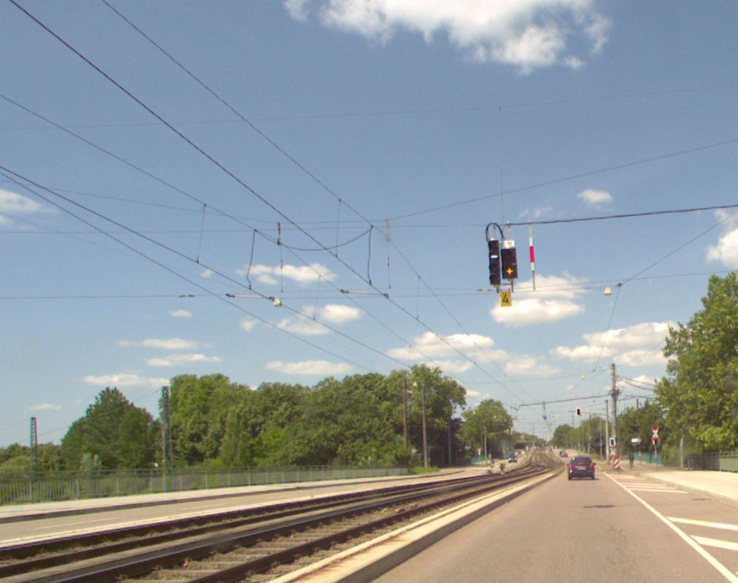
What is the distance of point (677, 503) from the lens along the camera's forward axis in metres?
17.2

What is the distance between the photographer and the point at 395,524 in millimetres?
13648

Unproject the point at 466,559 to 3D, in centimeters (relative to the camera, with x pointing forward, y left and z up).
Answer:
(918, -126, -360)

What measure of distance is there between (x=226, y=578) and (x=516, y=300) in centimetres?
1127

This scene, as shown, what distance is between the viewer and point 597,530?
11.7 metres

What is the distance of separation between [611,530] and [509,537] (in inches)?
80.7

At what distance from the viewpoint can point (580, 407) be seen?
204 ft

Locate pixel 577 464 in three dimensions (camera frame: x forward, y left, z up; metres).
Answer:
(41.07, -12.76, -10.30)

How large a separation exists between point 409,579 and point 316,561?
49.8 inches

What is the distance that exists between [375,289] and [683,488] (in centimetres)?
1527

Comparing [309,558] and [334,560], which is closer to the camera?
[334,560]

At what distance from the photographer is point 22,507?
90.4ft

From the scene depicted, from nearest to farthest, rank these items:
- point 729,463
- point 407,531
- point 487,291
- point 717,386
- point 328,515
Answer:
point 407,531, point 328,515, point 487,291, point 729,463, point 717,386

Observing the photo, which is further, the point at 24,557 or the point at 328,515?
the point at 328,515

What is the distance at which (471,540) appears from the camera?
1121 cm

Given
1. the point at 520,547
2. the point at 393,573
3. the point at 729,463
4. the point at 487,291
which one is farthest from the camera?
the point at 729,463

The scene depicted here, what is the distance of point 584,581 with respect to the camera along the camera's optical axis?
7.10m

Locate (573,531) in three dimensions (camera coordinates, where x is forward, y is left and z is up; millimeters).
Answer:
(11716, -3594, -4213)

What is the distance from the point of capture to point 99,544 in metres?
13.3

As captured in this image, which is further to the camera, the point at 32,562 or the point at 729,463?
the point at 729,463

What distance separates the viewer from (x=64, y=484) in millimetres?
31795

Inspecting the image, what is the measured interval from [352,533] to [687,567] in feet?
19.8

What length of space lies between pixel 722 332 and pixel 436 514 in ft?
118
